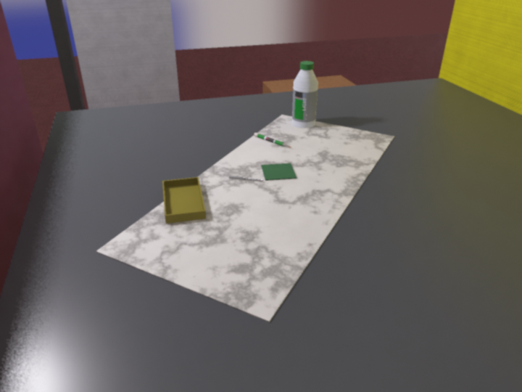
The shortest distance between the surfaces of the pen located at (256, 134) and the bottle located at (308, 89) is 0.101 metres.
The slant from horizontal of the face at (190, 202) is 0 deg.
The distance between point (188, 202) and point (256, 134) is 0.301 metres.
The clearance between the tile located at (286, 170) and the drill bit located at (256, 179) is 0.005 metres.
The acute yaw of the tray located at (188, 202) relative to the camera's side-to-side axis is 77 deg.
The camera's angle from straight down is 59 deg.
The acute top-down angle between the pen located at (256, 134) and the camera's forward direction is 50 deg.
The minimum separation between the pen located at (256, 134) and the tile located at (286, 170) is 0.071 metres.
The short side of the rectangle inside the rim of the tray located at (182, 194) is 0.061 metres.
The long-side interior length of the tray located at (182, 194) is 0.111 metres.
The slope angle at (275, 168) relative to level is 0 deg.
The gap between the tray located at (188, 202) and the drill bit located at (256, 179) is 0.058 metres.
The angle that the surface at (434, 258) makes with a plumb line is 90 deg.
